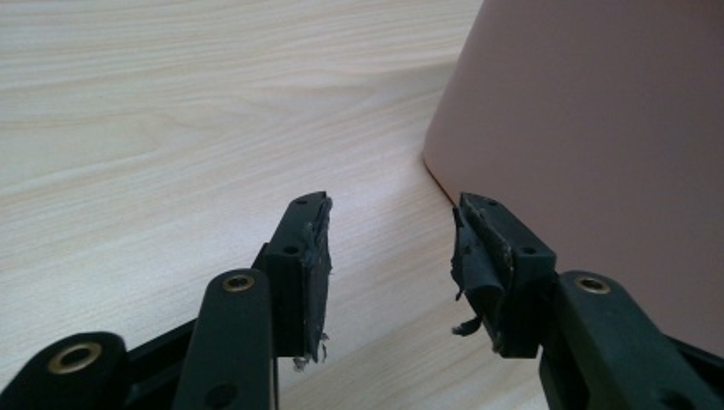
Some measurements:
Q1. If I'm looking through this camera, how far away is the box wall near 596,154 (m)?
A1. 0.11 m

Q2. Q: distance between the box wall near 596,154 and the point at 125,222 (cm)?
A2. 18 cm

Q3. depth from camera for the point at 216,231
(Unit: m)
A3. 0.16 m

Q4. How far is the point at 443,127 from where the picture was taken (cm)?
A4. 17 cm

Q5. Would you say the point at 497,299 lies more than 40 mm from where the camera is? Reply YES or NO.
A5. YES

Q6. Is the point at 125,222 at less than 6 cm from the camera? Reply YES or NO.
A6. NO

